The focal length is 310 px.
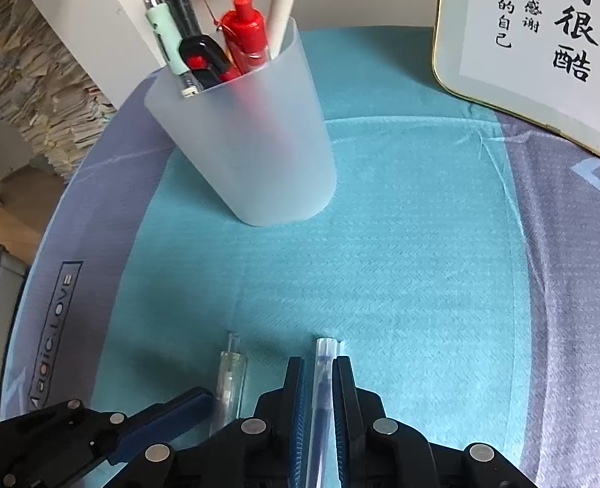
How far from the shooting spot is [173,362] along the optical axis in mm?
158

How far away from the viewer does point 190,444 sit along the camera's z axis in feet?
0.434

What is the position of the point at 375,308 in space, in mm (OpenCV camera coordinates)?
(35, 30, 142)

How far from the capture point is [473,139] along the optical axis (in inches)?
6.77

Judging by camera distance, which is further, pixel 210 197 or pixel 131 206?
pixel 131 206

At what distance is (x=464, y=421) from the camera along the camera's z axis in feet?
0.347

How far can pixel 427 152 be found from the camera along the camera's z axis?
177mm

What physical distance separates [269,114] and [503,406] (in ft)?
0.517

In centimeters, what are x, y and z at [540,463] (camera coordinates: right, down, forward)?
(10.7, 9.4, 8.3)

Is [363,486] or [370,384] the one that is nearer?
[363,486]

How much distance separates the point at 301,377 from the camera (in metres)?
0.101

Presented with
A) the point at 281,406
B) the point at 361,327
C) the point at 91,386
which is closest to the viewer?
the point at 281,406

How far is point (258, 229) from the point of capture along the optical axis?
0.602 feet

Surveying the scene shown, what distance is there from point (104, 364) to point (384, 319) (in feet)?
0.594

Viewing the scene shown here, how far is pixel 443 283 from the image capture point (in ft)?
0.455

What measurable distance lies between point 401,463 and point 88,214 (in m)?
0.310

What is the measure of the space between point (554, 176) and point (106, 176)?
37.6 centimetres

